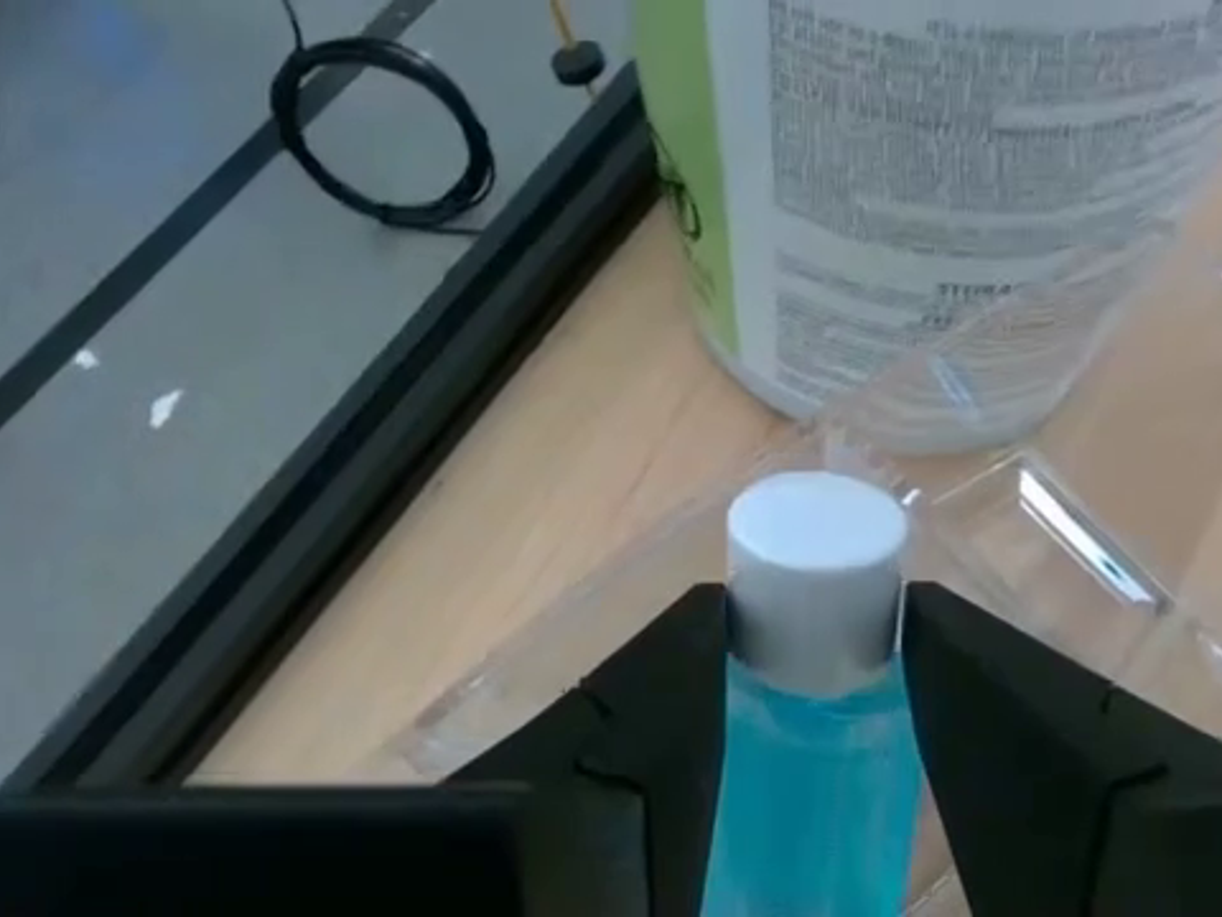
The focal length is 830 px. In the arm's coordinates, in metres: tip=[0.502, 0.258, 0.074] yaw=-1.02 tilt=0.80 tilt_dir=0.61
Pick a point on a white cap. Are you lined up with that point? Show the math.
White cap: at (810, 559)
Going straight down, the gripper lands at: (810, 610)
Error right in the image ≈ 0.000 m
Error up in the image ≈ 0.002 m
Image right, in the arm's axes = (cos(yaw), sin(yaw)) = (cos(-1.02), sin(-1.02)) = (0.523, -0.852)
Image up, in the arm's axes = (-sin(yaw), cos(yaw)) = (0.852, 0.523)
Move = error right × image right + error up × image up = 0.000 × (0.523, -0.852) + 0.002 × (0.852, 0.523) = (0.002, 0.001) m
Goal = tip + move = (0.502, 0.258) + (0.002, 0.001) = (0.504, 0.259) m
Length of the move = √(0.002² + 0.001²) = 0.002 m
Lined up (within 0.02 m)? 0.002 < 0.02, so yes
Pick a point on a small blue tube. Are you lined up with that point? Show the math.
Small blue tube: at (805, 727)
Going straight down, the gripper lands at: (810, 610)
Error right in the image ≈ -0.002 m
Error up in the image ≈ -0.014 m
Image right, in the arm's axes = (cos(yaw), sin(yaw)) = (cos(-1.02), sin(-1.02)) = (0.523, -0.852)
Image up, in the arm's axes = (-sin(yaw), cos(yaw)) = (0.852, 0.523)
Move = error right × image right + error up × image up = -0.002 × (0.523, -0.852) + (-0.014) × (0.852, 0.523) = (-0.013, -0.006) m
Goal = tip + move = (0.502, 0.258) + (-0.013, -0.006) = (0.489, 0.252) m
Length of the move = √((-0.013)² + (-0.006)²) = 0.014 m
Lined up (within 0.02 m)? 0.014 < 0.02, so yes
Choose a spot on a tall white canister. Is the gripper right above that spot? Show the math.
Tall white canister: at (983, 179)
Going straight down, the gripper lands at: (810, 610)
Error right in the image ≈ 0.023 m
Error up in the image ≈ 0.049 m
Image right, in the arm's axes = (cos(yaw), sin(yaw)) = (cos(-1.02), sin(-1.02)) = (0.523, -0.852)
Image up, in the arm's axes = (-sin(yaw), cos(yaw)) = (0.852, 0.523)
Move = error right × image right + error up × image up = 0.023 × (0.523, -0.852) + 0.049 × (0.852, 0.523) = (0.054, 0.006) m
Goal = tip + move = (0.502, 0.258) + (0.054, 0.006) = (0.556, 0.264) m
Length of the move = √(0.054² + 0.006²) = 0.054 m
Lined up (within 0.02 m)? 0.054 ≥ 0.02, so no
